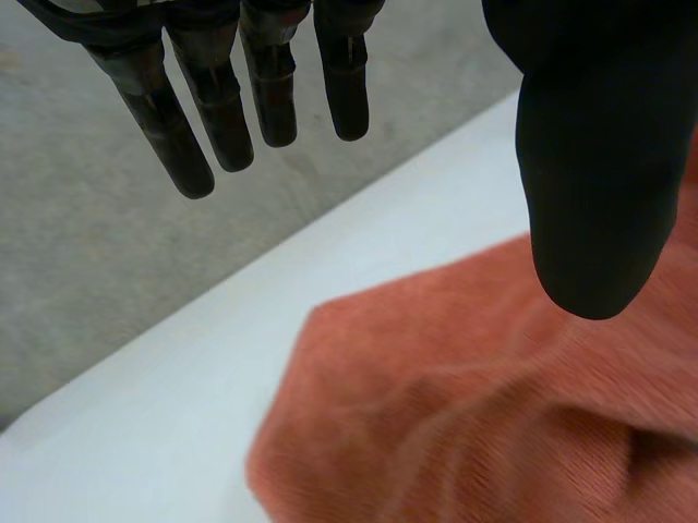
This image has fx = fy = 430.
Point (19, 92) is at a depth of 56.0 cm.
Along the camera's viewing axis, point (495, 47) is 85.2 cm out.
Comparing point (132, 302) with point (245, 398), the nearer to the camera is point (245, 398).
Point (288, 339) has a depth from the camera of 43.0 cm.
